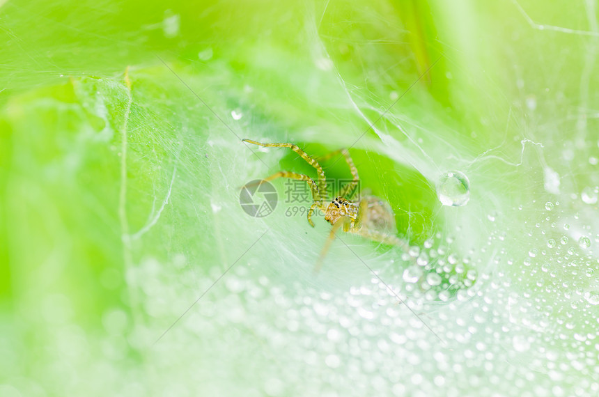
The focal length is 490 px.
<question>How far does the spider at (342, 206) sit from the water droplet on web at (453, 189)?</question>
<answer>1.2 cm</answer>
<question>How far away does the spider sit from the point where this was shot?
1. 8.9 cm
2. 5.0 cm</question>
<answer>2</answer>
